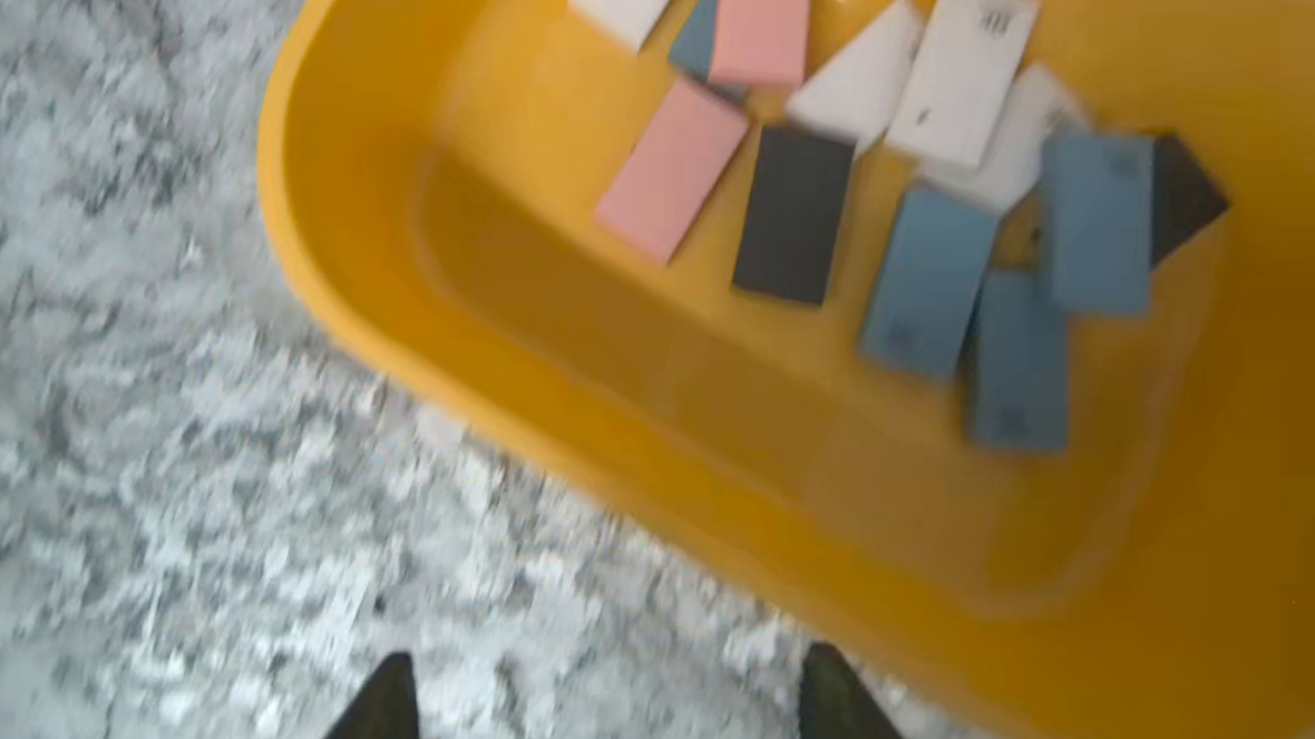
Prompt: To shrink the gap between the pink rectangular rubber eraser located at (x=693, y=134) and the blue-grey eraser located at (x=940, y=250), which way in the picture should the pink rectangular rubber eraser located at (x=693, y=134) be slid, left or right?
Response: Right.

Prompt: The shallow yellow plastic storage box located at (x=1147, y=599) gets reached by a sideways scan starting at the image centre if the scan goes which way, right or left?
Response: Right.

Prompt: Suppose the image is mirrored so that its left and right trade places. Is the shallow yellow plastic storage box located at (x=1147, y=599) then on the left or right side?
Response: Left.

